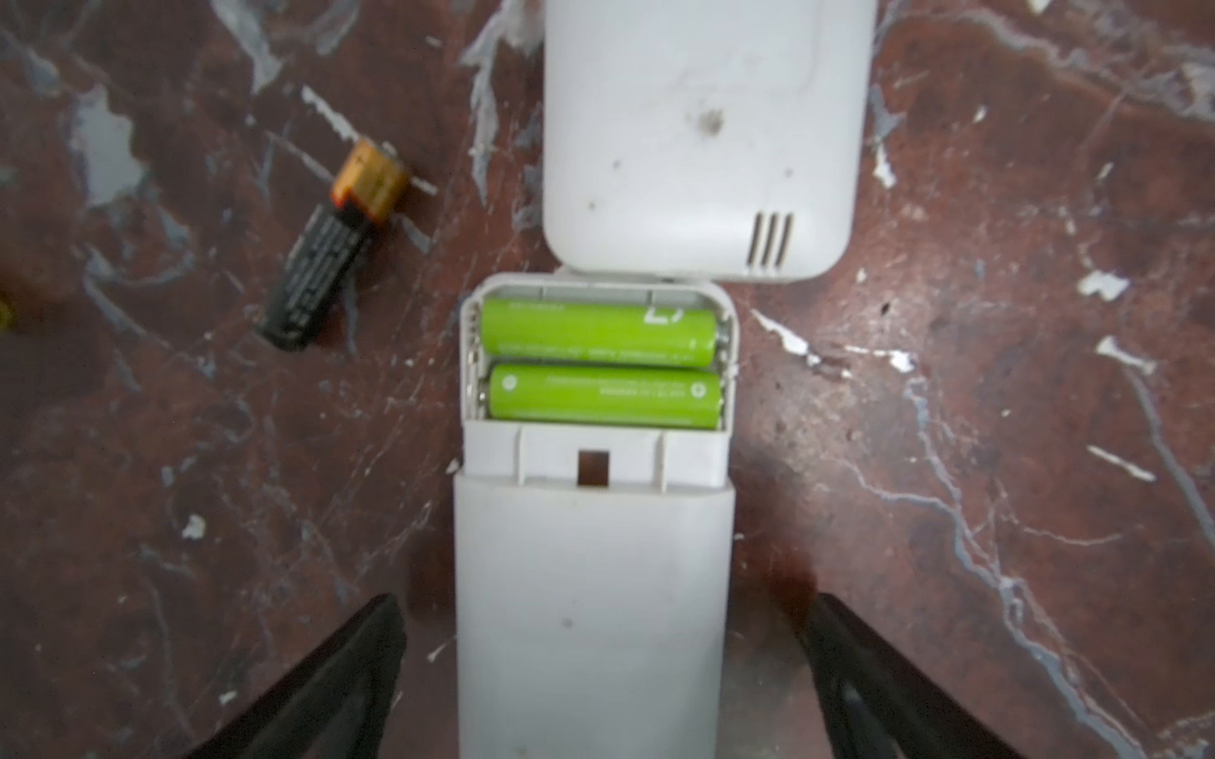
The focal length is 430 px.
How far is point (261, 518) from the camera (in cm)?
9.9
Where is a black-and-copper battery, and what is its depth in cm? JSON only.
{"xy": [343, 228], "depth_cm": 8.0}
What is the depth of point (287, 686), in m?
0.069
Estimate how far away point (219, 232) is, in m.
0.090
